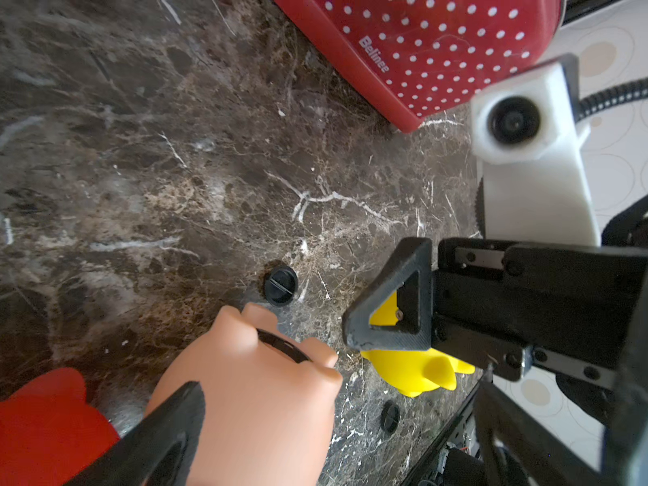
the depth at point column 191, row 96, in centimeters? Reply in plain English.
The range from the camera to point column 191, row 96 is 20.7 centimeters.
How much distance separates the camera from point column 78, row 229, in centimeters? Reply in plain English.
The camera is separated from point column 78, row 229 by 16.5 centimeters.
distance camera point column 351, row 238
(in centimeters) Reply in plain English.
The distance from the camera to point column 351, row 238 is 32.4 centimeters.
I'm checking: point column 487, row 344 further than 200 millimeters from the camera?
No.
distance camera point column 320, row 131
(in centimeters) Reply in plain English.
Point column 320, row 131 lies at roughly 29.2 centimeters from the camera.
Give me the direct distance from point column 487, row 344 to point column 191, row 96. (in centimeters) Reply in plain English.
The direct distance between point column 487, row 344 and point column 191, row 96 works out to 25.0 centimeters.
